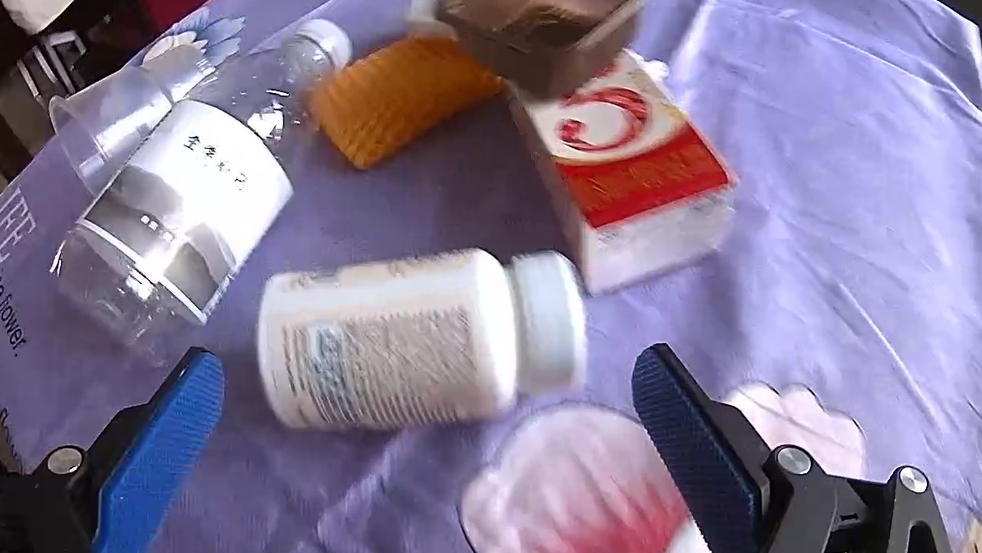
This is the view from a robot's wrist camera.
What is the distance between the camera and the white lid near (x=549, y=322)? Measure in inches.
around 4.7 inches
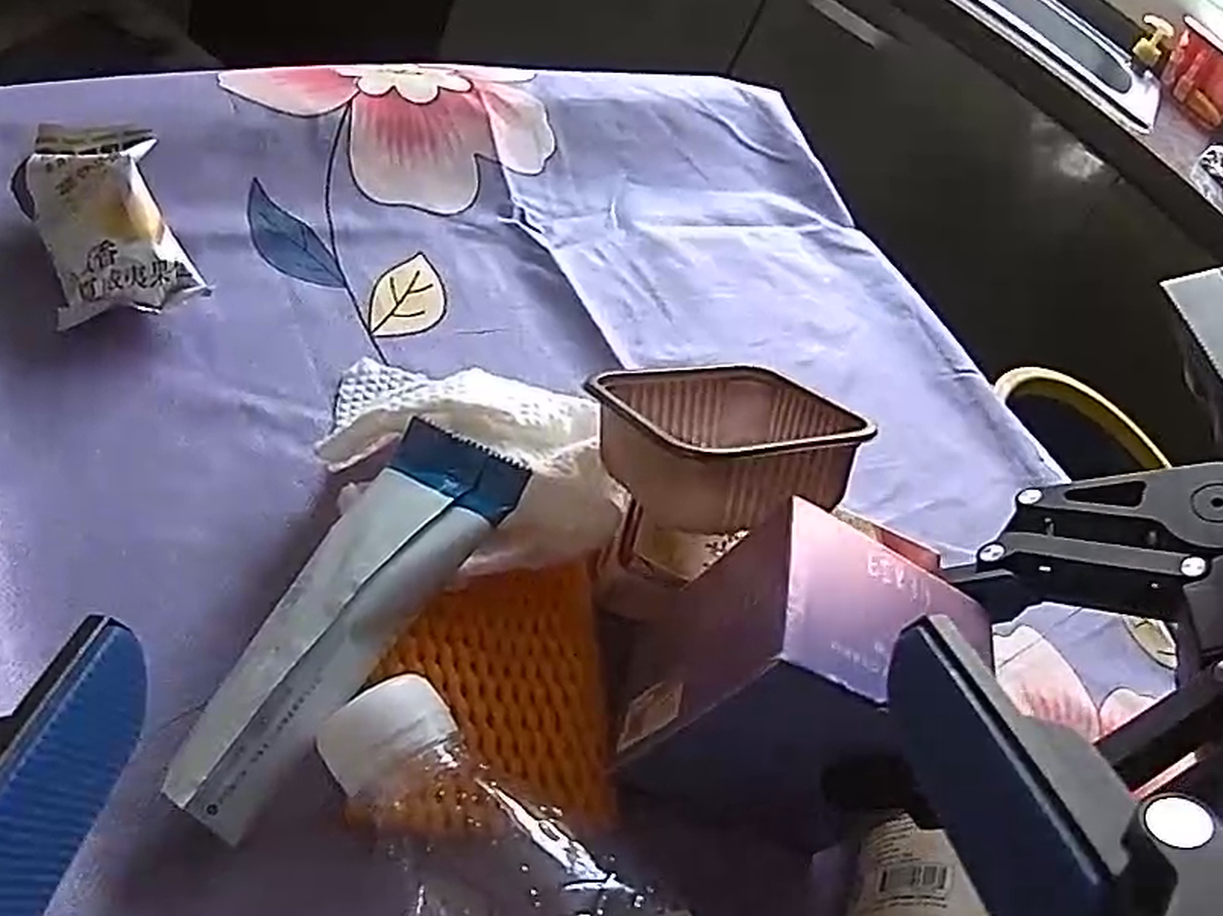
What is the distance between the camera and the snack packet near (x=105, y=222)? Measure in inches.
around 11.4 inches
